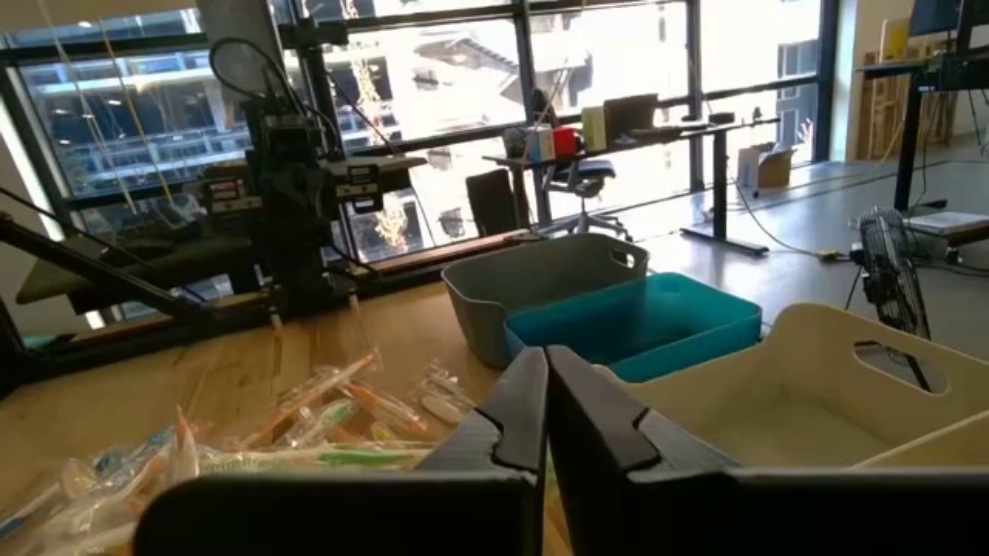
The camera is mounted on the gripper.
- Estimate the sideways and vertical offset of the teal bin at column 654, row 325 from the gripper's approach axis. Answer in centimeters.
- You'd move 13.6 cm to the right and 16.1 cm down.
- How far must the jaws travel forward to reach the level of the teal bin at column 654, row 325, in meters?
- 0.351 m in the pointing direction.
